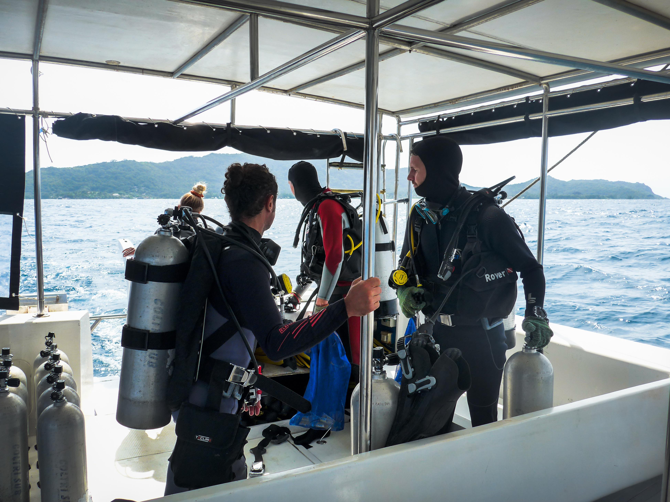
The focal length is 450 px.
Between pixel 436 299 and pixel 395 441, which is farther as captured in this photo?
pixel 436 299

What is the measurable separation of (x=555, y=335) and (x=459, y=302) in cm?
117

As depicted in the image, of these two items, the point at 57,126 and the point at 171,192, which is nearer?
the point at 57,126

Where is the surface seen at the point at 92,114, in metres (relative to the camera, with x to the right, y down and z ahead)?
(-1.62, -0.92, 3.03)

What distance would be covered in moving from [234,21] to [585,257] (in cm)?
3581

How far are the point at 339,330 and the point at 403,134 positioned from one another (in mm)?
2032

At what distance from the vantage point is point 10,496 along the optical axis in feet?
6.35

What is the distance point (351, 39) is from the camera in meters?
1.28

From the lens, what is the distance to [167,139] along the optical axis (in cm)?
331

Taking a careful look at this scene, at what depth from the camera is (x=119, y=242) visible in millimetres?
3848

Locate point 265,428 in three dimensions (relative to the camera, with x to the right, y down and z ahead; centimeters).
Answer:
(-48, 122, 313)

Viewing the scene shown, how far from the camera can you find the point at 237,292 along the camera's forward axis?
133 cm

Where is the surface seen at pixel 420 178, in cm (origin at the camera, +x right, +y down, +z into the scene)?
(42, -35, 220)

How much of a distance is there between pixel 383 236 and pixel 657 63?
78.8 inches

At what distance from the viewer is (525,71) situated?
3.05 metres

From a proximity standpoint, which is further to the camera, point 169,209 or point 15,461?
point 15,461

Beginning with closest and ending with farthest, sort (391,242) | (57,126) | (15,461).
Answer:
(15,461)
(57,126)
(391,242)

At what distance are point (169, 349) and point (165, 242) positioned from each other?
334 millimetres

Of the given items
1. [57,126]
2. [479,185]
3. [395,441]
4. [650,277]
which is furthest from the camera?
[479,185]

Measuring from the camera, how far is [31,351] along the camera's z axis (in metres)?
2.88

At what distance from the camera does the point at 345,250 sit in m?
3.27

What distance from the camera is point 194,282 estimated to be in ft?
4.39

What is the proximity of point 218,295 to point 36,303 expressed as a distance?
103 inches
